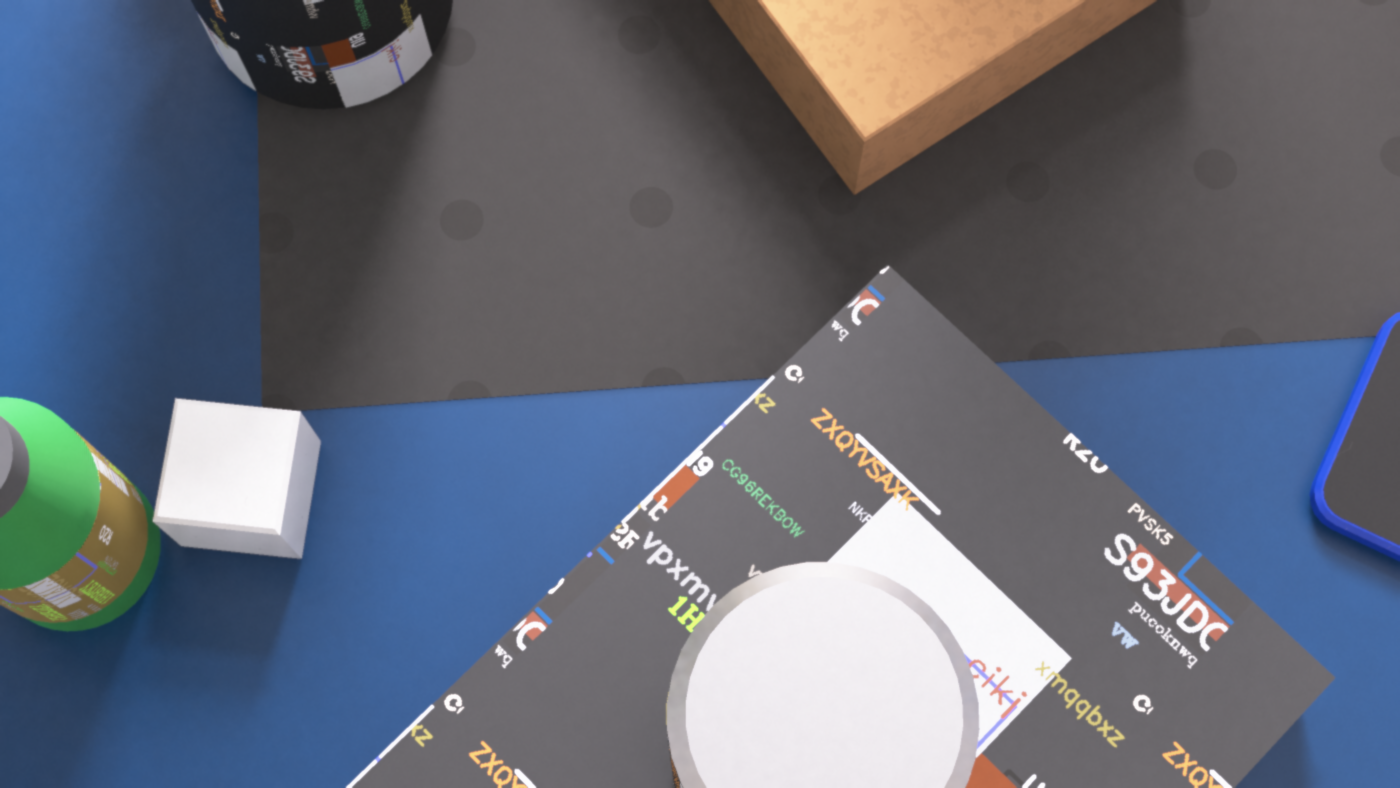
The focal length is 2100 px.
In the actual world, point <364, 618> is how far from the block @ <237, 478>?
Approx. 0.056 m.

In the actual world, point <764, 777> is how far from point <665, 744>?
Approx. 0.126 m.

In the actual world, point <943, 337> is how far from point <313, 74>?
Approx. 0.197 m.

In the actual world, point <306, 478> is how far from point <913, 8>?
Approx. 0.218 m.

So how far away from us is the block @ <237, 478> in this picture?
Approx. 0.569 m.

